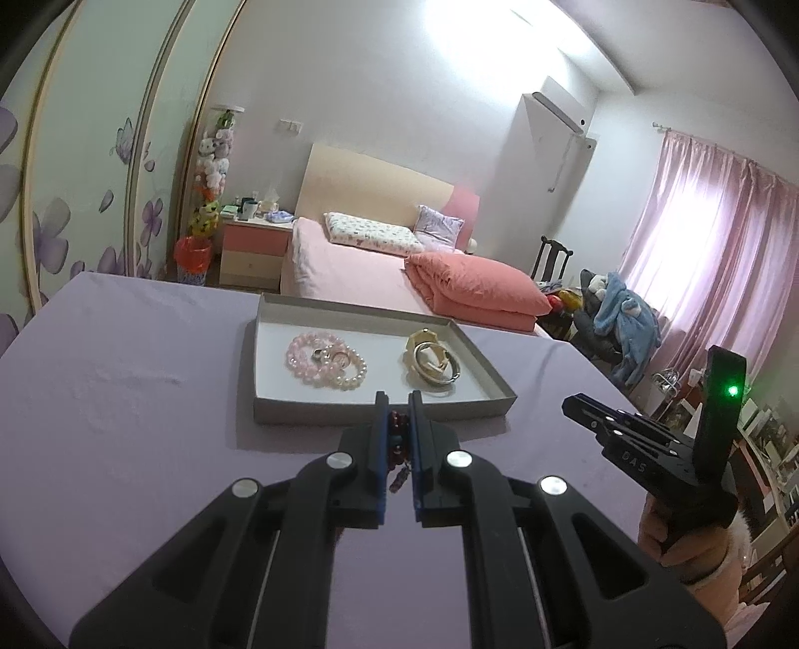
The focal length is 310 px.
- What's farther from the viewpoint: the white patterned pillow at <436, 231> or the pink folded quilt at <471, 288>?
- the white patterned pillow
